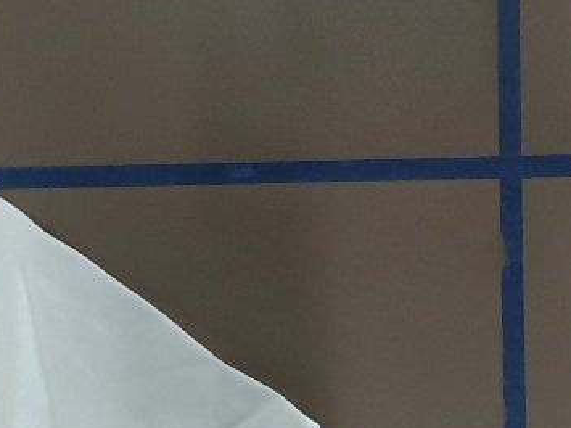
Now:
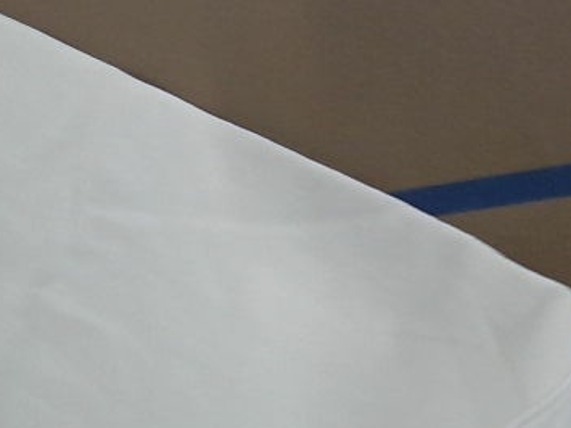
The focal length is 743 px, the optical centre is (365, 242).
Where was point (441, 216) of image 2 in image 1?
[1, 191]
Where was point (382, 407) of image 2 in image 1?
out of view
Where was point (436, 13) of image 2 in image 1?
[16, 51]
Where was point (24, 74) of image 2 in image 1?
out of view
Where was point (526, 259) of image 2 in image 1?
[55, 228]
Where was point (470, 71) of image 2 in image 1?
[33, 94]
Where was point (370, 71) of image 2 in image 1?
out of view
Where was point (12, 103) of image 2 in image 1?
out of view
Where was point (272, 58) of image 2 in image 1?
out of view
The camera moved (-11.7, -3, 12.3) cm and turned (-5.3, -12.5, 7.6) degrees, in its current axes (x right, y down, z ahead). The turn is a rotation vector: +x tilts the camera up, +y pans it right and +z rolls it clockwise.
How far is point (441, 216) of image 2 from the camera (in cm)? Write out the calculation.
Same point in image 1: (1, 191)
Lens distortion: small
Without the rotation = (1, 191) rotated by (5.3, 12.5, -7.6) degrees = (175, 163)
Shift in x = 175 - 441 = -266 px
Pixels from centre = 175 - 365 = -190 px
Depth = (focal length · move right - pixels from centre · move ahead) / shift = (743 · (-11.7) - (-190) · 12.3) / (-266) = (-8693.1 - (-2337)) / (-266) = -6356.1 / (-266) = 23.9 cm
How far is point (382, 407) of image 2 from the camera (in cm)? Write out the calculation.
Same point in image 1: out of view, so can't triangulate
Depth by eye ≈ 25.1 cm
